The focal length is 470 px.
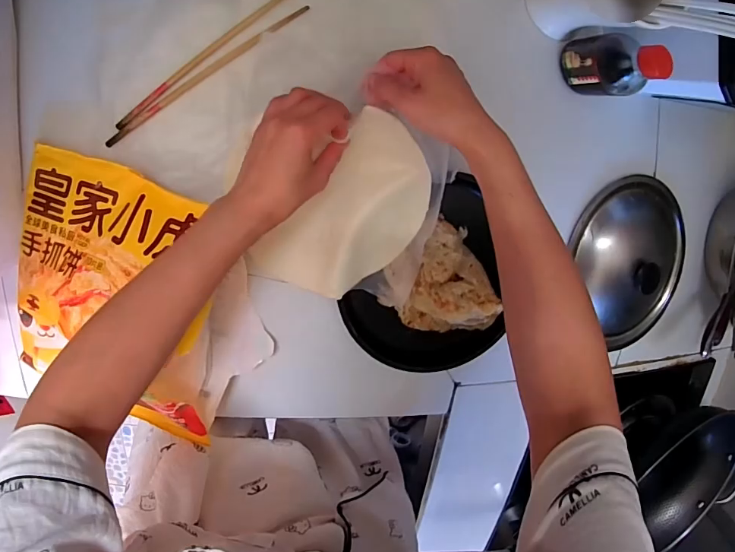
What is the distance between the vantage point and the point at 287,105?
33.7 centimetres

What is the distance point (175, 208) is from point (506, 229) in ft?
0.898

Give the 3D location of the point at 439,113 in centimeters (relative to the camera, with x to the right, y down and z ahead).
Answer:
(5.7, -11.8, 32.9)

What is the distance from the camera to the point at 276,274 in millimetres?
461

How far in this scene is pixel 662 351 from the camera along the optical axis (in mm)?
627

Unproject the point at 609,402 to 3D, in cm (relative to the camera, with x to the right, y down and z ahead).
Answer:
(16.7, 8.3, 27.6)

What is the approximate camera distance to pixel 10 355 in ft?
1.466

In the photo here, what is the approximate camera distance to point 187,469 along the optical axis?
1.345 feet

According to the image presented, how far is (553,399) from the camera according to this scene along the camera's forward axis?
289 mm

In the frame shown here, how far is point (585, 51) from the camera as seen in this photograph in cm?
39.0

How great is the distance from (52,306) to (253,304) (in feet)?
0.674

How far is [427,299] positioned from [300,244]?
5.73 inches

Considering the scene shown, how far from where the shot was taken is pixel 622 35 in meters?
0.371

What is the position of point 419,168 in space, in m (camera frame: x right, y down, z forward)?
(0.050, -0.097, 0.421)

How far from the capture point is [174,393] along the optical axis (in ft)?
1.438

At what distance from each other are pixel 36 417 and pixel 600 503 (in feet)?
1.116

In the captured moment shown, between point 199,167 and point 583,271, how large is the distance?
453 millimetres
